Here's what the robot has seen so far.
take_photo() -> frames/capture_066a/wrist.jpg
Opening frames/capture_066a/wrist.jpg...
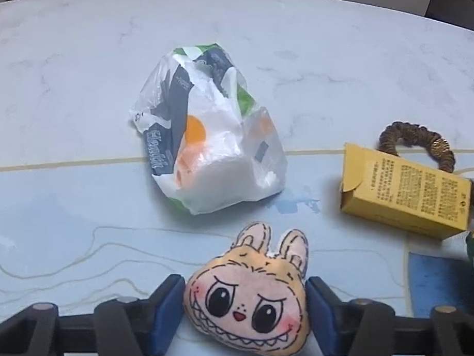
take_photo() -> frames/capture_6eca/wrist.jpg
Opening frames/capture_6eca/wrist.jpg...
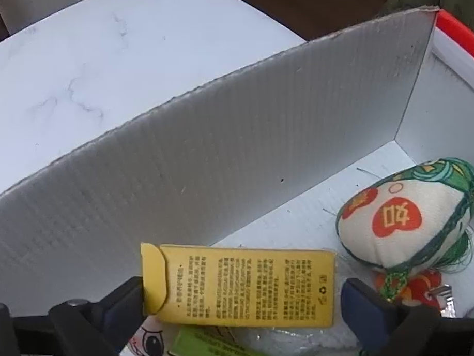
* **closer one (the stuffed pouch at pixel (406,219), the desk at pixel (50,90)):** stuffed pouch
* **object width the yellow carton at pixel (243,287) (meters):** 0.029
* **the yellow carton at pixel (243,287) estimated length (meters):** 0.072
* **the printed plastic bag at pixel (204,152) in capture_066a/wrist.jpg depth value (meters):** 0.176
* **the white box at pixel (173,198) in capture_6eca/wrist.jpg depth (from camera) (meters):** 0.166
